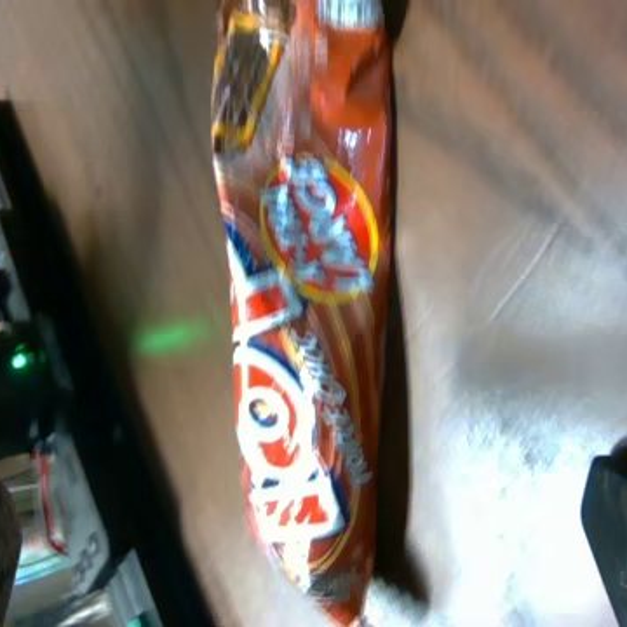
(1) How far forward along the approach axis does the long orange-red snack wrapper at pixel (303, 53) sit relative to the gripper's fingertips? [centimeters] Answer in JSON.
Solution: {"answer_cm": 5.9}
